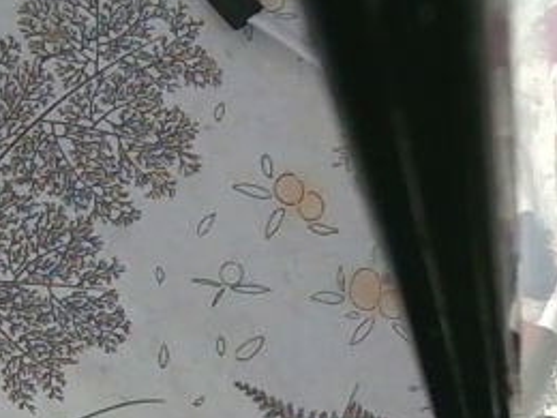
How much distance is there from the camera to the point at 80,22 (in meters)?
0.265

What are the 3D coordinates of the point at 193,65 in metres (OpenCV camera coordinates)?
(-0.021, -0.039, 0.275)

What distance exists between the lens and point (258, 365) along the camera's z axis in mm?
259

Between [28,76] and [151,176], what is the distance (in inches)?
1.45

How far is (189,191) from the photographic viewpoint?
264 millimetres

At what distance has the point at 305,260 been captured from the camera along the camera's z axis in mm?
273

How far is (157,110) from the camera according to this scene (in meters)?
0.267

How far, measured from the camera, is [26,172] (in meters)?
0.249

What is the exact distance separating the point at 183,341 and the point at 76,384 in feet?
0.093

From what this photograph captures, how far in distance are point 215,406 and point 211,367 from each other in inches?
0.41

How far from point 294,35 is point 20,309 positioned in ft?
0.369

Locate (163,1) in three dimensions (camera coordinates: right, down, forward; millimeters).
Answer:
(-29, -56, 276)

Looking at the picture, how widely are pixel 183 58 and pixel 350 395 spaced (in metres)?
0.105

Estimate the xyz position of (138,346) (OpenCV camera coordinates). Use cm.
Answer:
(-3.4, 3.5, 24.8)

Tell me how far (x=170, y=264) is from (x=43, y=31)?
0.066 m

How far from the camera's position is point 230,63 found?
27.9 centimetres

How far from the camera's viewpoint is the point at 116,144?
260 millimetres

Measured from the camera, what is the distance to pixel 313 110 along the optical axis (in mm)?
286
